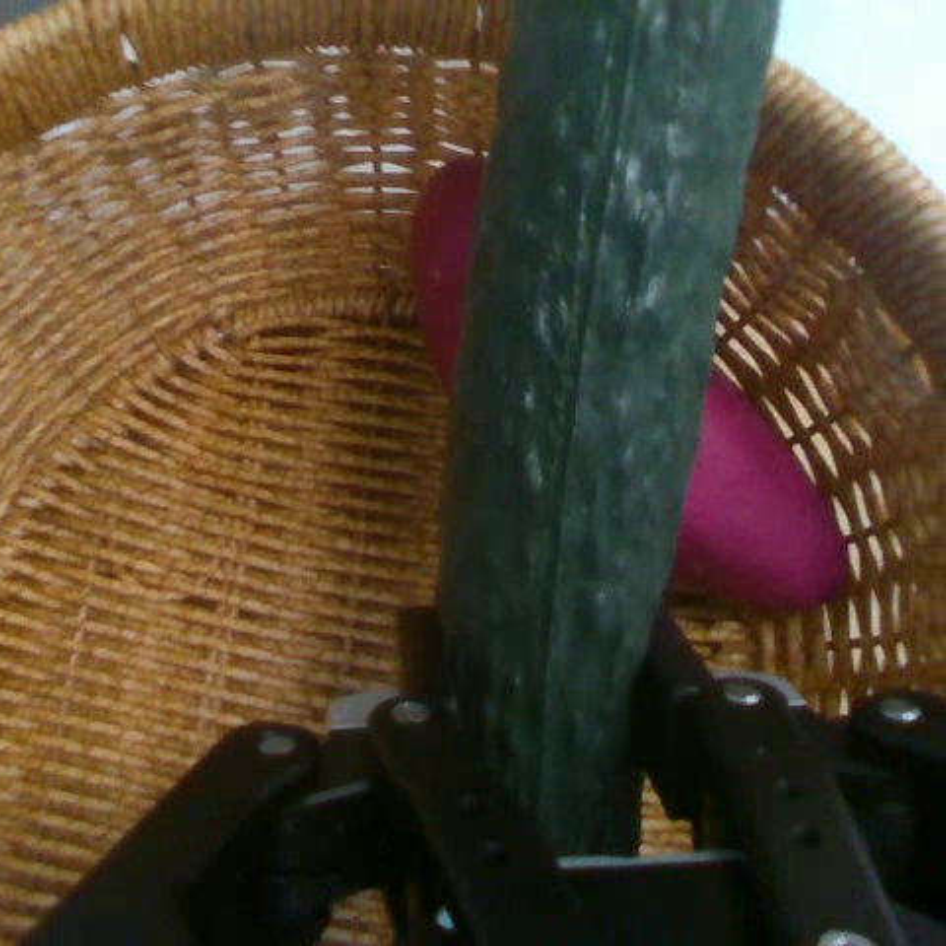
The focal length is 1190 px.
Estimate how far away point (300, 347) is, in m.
0.291
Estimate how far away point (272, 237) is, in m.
0.280
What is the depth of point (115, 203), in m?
0.267
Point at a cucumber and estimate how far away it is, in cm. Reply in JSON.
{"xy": [627, 97], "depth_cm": 13.7}
